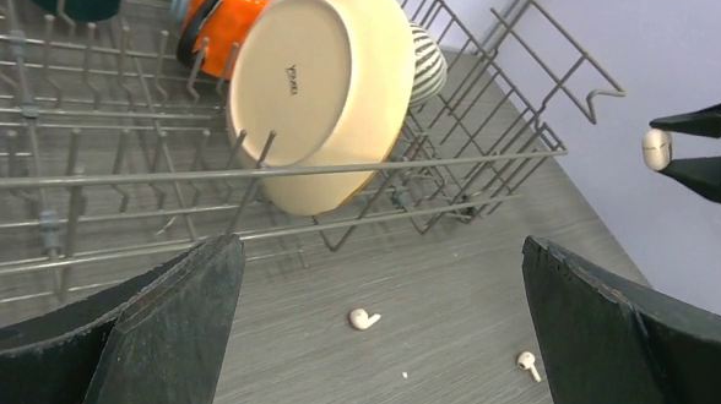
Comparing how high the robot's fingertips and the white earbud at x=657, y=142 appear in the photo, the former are lower.
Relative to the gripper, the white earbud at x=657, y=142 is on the right.
